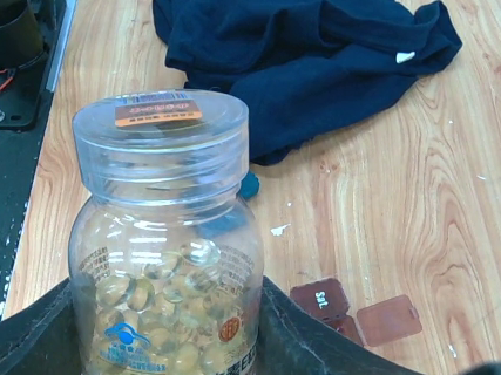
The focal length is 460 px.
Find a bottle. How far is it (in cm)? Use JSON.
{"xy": [166, 258], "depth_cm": 9.6}
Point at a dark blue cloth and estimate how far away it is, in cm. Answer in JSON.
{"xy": [302, 42], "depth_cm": 40.6}
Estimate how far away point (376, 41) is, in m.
0.409
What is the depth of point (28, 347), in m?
0.090
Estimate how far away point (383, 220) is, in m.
0.391
